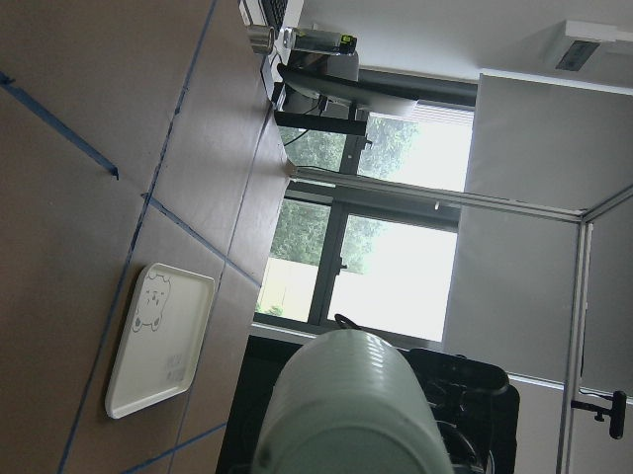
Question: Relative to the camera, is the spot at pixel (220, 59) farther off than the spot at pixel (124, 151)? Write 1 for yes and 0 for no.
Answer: 1

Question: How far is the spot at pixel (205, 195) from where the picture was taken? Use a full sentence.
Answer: The camera's distance to the spot at pixel (205, 195) comes out to 32.6 in.

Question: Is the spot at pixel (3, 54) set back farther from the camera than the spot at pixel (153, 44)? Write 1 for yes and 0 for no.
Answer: 0

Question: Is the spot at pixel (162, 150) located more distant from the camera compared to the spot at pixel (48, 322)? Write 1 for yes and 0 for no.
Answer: 1

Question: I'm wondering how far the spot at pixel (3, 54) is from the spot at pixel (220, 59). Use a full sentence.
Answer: The Euclidean distance from the spot at pixel (220, 59) to the spot at pixel (3, 54) measures 18.1 in.

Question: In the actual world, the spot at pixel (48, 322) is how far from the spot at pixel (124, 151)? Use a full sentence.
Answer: The spot at pixel (48, 322) and the spot at pixel (124, 151) sit about 8.4 in from each other.

